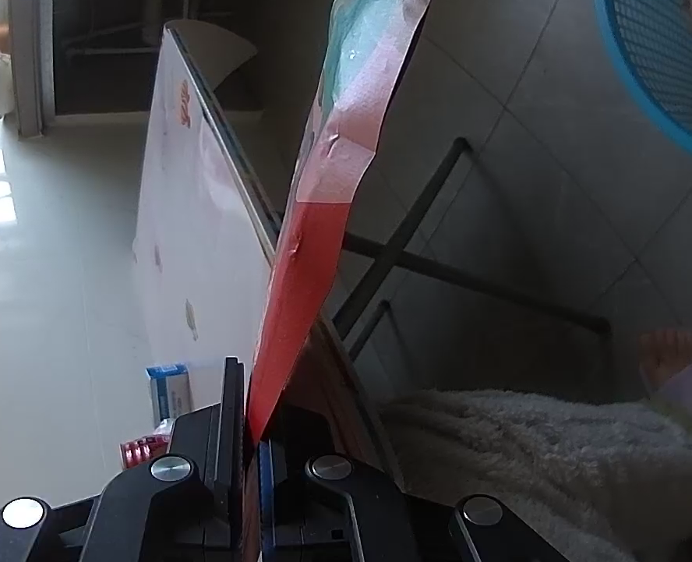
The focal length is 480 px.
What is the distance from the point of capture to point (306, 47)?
43.01 inches

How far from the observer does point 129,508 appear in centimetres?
6.5

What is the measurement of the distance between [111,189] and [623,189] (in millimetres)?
1073

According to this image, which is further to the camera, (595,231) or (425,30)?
(425,30)

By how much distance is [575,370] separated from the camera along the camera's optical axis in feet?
1.89

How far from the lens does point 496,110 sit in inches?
25.32

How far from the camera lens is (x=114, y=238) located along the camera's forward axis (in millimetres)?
968

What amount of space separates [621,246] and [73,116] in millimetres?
1330

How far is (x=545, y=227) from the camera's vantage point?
605mm

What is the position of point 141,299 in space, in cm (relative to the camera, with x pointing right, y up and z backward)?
(-34.4, -3.4, -76.0)

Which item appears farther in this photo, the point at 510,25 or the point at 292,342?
the point at 510,25

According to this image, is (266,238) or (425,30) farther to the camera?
(425,30)

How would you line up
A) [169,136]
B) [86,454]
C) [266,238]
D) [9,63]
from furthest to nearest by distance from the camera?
[9,63]
[86,454]
[169,136]
[266,238]

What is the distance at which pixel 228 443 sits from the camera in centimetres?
8.9

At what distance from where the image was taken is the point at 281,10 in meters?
1.18

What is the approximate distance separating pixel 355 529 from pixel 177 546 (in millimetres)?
30

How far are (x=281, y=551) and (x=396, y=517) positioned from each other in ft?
0.07

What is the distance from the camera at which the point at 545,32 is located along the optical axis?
1.762 ft

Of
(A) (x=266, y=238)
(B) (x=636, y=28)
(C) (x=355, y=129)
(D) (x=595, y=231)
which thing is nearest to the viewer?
(C) (x=355, y=129)

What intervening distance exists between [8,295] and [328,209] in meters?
0.95

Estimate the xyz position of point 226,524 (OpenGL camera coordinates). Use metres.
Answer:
(-0.019, -0.042, -0.073)

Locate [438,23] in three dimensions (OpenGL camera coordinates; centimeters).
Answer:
(17.0, 41.8, -70.6)

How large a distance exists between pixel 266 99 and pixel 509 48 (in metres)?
0.89
